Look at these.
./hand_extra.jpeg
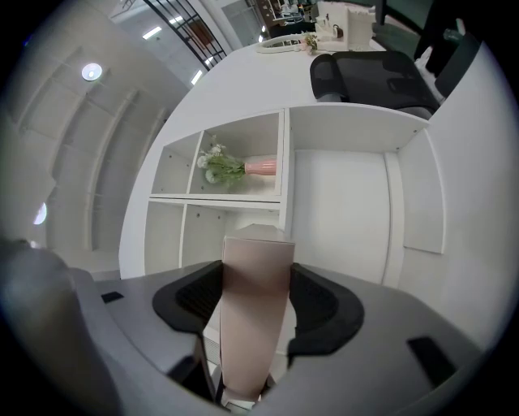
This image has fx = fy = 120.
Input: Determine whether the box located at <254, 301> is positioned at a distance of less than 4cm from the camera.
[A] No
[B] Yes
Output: A
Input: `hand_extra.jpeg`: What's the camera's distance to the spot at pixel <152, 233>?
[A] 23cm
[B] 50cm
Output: B
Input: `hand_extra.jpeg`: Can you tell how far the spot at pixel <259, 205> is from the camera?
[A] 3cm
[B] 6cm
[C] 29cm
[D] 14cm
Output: C
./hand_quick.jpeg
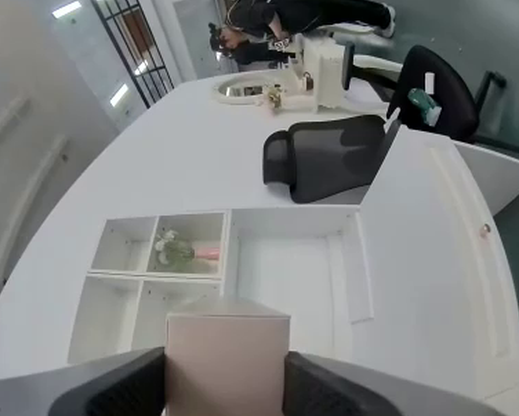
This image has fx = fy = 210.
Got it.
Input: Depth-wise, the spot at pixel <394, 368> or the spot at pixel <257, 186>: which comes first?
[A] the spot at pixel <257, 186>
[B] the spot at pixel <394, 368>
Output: B
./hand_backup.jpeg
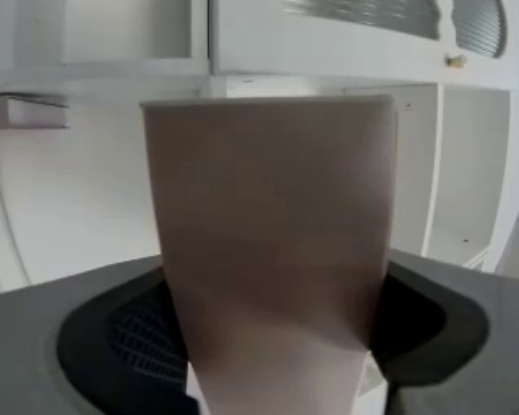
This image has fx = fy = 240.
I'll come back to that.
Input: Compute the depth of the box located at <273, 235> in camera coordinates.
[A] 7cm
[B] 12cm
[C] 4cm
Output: A
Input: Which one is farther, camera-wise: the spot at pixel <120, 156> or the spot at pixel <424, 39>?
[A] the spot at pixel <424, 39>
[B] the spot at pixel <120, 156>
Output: B
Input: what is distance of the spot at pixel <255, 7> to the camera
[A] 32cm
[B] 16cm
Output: B
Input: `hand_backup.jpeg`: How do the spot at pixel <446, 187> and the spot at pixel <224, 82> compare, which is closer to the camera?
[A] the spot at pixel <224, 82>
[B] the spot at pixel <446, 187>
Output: A
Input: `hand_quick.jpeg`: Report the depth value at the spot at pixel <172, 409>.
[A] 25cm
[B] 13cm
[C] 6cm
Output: C
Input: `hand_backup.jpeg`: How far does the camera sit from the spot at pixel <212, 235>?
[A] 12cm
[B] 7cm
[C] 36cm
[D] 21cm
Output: B
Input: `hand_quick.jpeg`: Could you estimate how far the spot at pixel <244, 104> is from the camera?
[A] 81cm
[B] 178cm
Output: B
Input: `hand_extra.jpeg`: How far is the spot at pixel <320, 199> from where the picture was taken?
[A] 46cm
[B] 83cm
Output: A
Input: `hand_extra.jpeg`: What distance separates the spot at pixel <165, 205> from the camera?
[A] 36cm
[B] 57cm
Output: B
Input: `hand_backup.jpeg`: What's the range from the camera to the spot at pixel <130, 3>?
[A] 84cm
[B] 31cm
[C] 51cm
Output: B
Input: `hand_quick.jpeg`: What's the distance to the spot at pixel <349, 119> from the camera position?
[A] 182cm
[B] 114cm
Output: B
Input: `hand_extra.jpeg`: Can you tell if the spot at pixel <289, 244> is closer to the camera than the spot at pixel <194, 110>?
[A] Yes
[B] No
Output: A
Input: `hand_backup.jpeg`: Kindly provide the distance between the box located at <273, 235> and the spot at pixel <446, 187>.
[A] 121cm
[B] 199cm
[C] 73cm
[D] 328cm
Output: C
